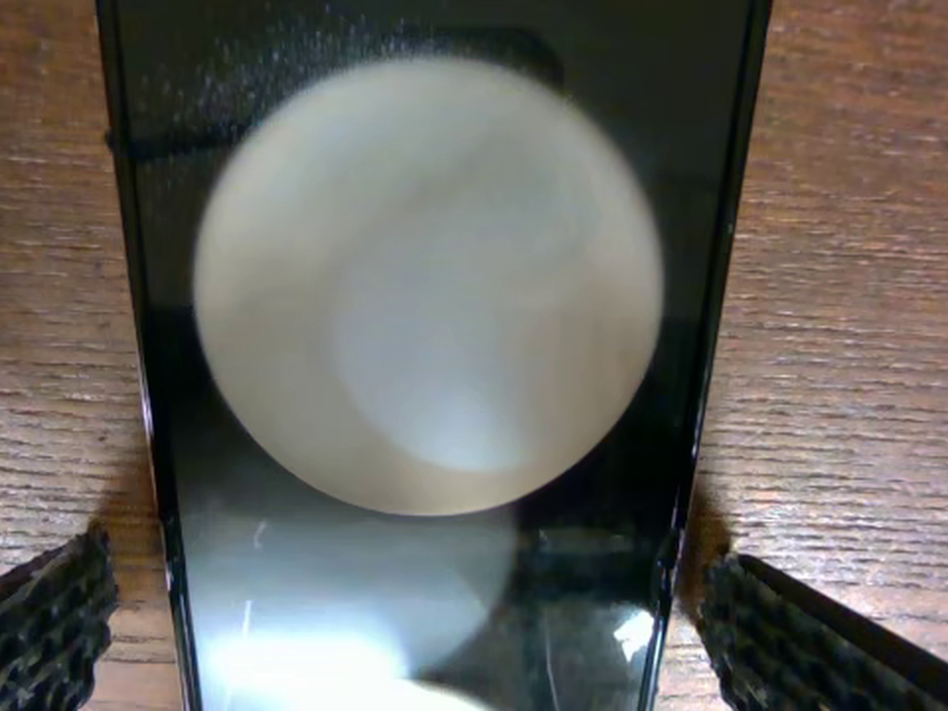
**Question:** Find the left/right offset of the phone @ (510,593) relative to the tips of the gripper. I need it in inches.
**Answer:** right by 0.6

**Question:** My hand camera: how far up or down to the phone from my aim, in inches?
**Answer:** down by 0.1

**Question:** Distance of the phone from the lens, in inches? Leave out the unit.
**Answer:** 3.8

